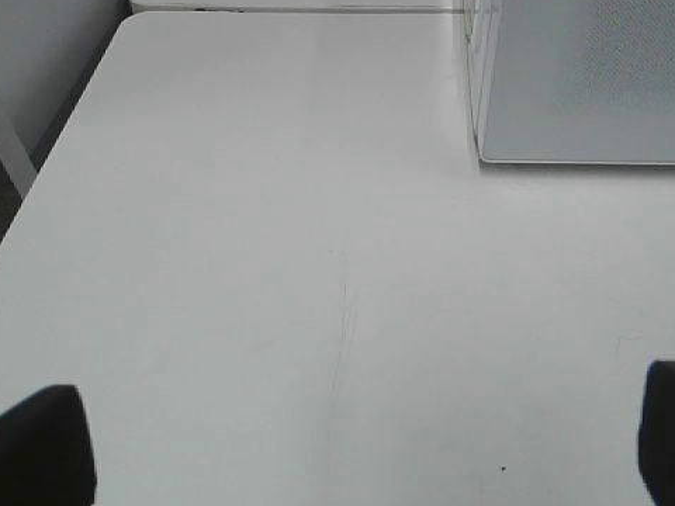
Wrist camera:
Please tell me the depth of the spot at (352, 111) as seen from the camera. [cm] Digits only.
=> 60.6
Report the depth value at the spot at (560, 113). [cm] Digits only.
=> 49.5
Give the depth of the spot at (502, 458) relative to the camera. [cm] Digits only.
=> 38.4
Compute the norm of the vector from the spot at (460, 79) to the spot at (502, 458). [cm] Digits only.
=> 36.7
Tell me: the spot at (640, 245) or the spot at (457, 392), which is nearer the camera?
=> spot at (457, 392)
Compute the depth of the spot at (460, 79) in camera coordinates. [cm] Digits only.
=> 62.9
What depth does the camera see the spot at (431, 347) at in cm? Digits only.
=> 43.7
